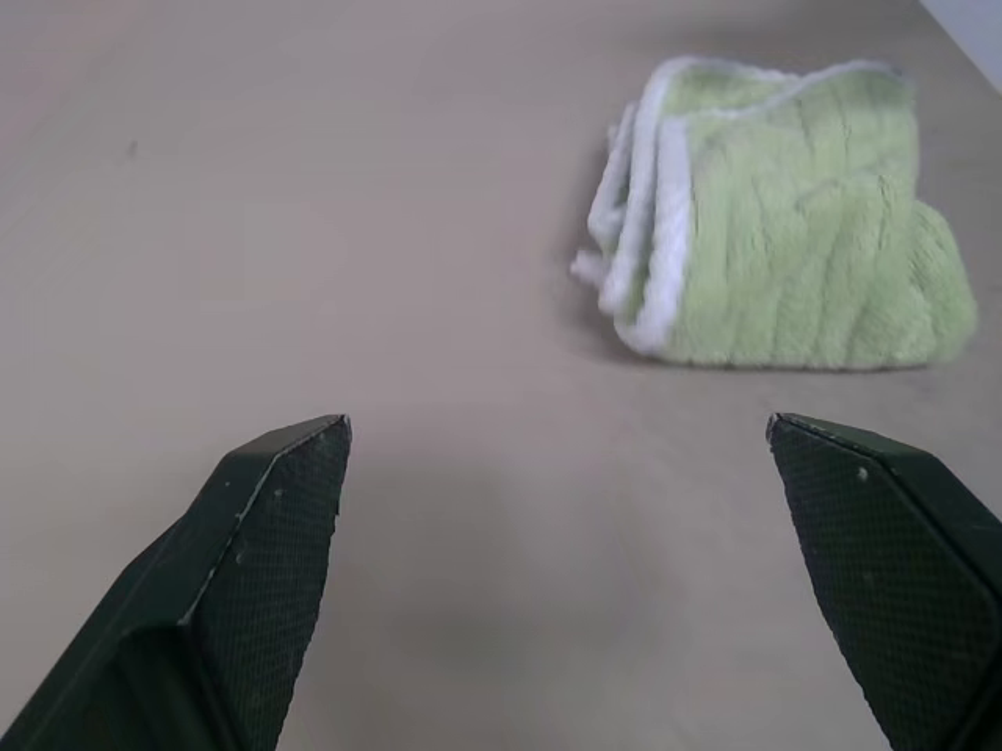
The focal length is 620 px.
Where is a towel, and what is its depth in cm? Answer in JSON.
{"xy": [783, 218], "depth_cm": 18.9}
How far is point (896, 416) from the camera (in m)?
0.19
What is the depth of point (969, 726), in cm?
6.0
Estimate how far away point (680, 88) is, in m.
0.26
